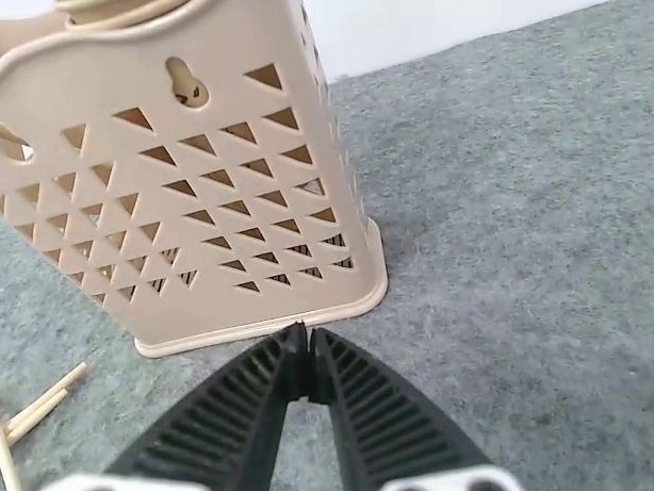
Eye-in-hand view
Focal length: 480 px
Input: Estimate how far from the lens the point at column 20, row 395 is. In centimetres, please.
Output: 27.5 centimetres
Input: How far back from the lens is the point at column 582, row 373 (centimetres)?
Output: 18.9 centimetres
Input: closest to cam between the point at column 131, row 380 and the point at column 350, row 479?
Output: the point at column 350, row 479
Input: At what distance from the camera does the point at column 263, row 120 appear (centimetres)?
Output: 16.4 centimetres
